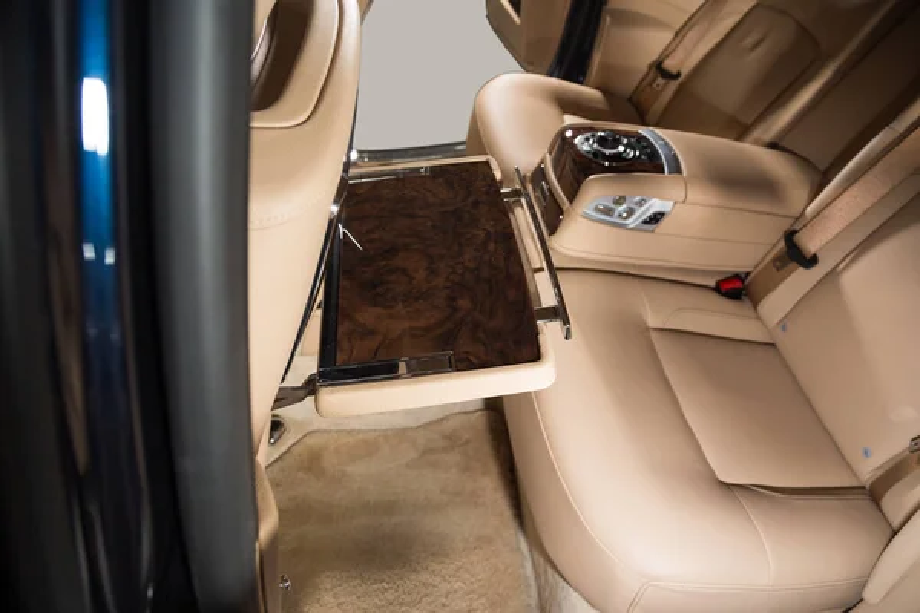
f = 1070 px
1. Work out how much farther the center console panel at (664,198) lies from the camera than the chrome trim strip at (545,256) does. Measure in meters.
roughly 0.30 metres
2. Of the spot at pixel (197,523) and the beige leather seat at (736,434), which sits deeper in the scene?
the beige leather seat at (736,434)
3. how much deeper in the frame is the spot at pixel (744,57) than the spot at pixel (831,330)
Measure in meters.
roughly 0.35 metres
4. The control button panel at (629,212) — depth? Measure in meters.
roughly 1.74 metres
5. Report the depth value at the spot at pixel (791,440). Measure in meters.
roughly 1.65 metres
